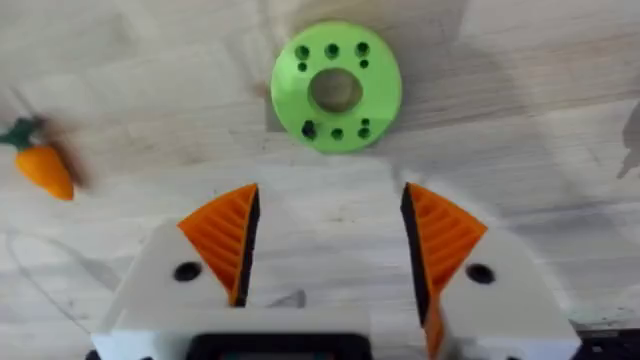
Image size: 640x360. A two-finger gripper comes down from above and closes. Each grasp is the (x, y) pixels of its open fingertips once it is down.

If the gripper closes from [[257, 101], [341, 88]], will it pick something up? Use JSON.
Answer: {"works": true}

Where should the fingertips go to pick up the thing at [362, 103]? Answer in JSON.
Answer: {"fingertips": [[342, 87], [411, 107]]}

